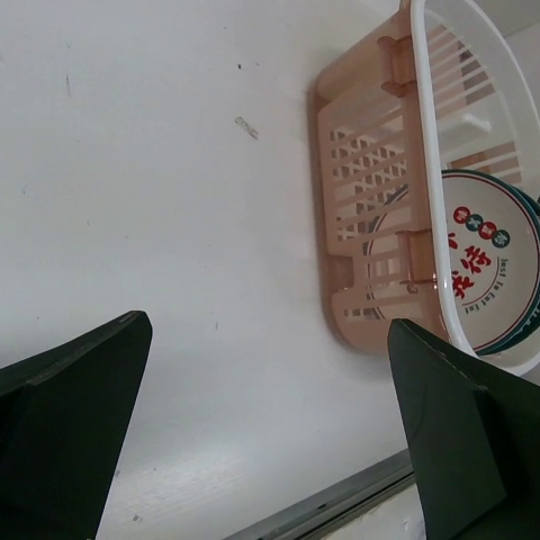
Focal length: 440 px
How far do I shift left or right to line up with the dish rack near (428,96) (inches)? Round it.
right by 5
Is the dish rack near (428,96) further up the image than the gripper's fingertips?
yes
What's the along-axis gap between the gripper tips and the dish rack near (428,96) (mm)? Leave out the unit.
279
